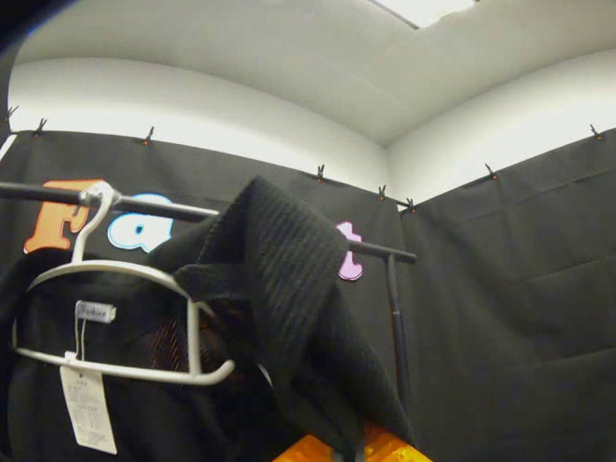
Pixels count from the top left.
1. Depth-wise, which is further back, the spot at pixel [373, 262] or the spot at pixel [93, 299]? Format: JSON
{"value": "spot at pixel [373, 262]"}
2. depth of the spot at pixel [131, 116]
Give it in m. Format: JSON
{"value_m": 1.35}
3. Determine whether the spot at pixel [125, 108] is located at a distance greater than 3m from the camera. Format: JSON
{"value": false}
